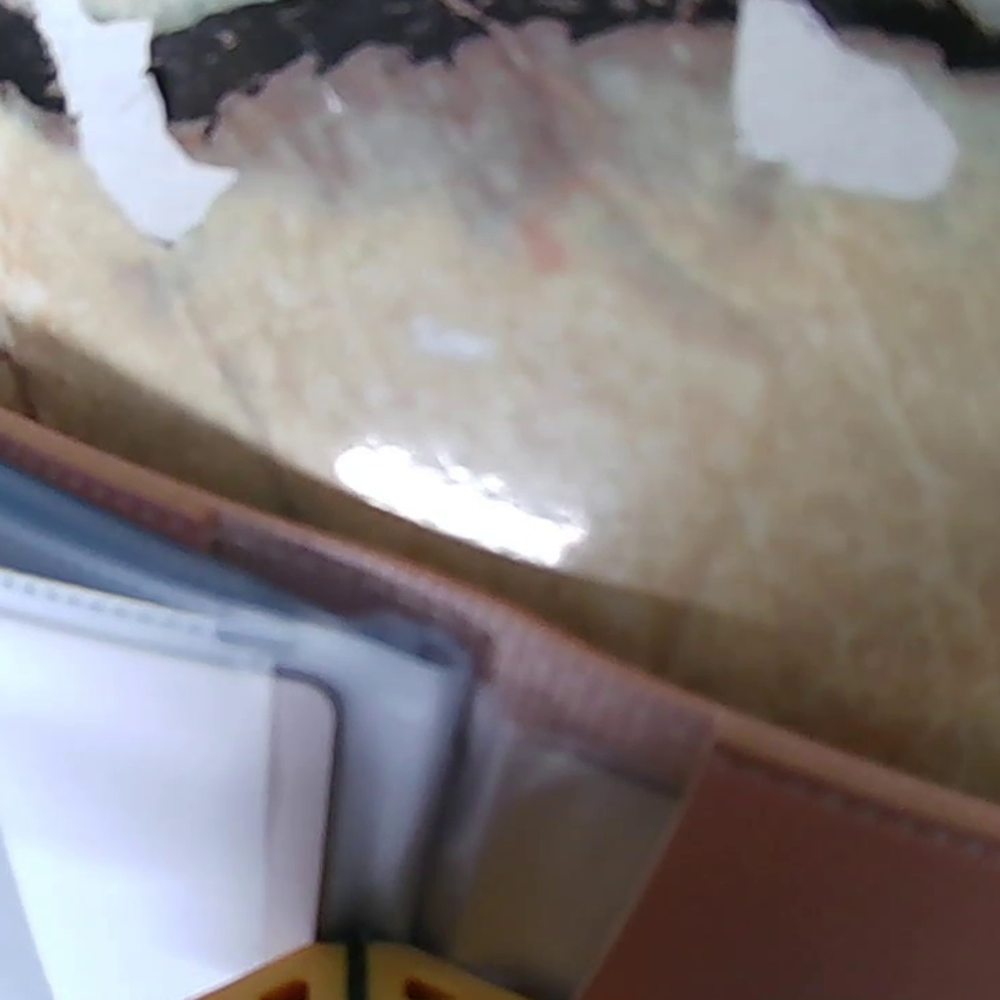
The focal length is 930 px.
> For the card holder at (800, 970), what's the left/right correction for the gripper in cm?
3 centimetres right
